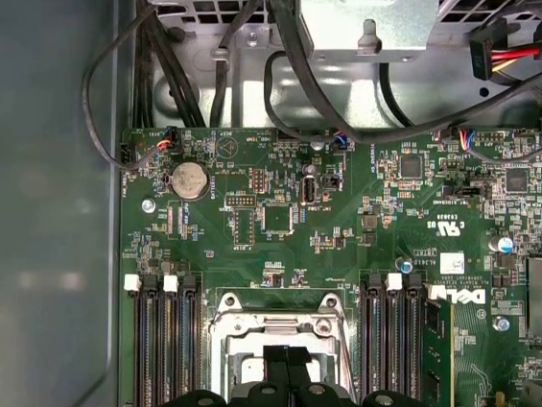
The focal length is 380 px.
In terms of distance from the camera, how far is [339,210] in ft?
0.696

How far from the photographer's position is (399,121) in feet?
0.723

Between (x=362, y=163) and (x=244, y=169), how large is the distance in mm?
66

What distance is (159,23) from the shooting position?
0.705ft

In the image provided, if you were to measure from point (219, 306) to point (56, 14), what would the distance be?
0.159m

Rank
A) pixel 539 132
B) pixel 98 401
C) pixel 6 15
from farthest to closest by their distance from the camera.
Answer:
pixel 539 132 > pixel 98 401 > pixel 6 15

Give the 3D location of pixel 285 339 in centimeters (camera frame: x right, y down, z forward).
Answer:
(0.8, 7.2, 20.3)

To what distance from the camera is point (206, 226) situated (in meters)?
0.212

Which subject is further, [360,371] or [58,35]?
[360,371]

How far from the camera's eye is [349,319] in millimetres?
210

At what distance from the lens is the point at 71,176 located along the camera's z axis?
0.165 meters

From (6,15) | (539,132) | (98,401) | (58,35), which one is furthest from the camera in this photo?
(539,132)

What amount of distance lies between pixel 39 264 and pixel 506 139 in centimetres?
23.9

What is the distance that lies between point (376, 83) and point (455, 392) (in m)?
0.180

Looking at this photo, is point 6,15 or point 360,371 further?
point 360,371

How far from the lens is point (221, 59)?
225 millimetres

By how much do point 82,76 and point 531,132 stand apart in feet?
0.779

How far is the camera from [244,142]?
21.3 cm

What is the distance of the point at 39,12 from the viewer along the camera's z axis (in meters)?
0.140

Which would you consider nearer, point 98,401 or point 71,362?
point 71,362

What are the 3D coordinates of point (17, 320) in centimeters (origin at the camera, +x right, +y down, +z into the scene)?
(-8.8, 4.1, 12.8)

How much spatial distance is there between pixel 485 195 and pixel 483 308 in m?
0.062

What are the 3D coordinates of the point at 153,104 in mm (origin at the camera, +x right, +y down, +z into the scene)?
(-72, -61, 229)
